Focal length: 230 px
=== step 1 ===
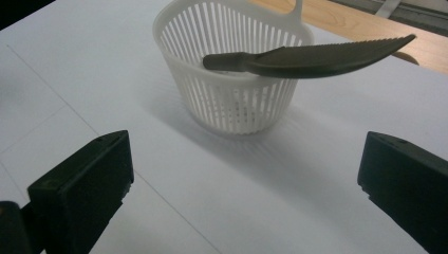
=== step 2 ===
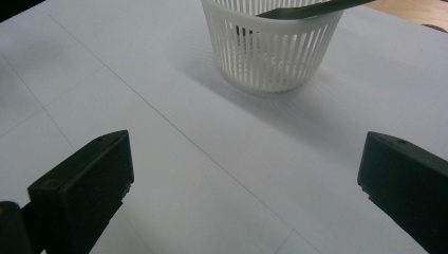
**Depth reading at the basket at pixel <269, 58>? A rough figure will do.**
21 cm.

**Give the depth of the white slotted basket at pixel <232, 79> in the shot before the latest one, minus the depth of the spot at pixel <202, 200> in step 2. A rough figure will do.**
-4 cm.

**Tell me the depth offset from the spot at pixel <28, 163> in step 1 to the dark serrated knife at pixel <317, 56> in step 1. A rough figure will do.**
-12 cm.

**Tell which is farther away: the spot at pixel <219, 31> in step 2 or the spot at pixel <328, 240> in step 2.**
The spot at pixel <219, 31> in step 2.

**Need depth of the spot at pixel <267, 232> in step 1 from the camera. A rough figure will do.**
20 cm.

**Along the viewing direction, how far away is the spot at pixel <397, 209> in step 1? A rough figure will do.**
8 cm.

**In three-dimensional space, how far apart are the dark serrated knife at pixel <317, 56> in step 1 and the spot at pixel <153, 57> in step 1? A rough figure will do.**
25 cm.

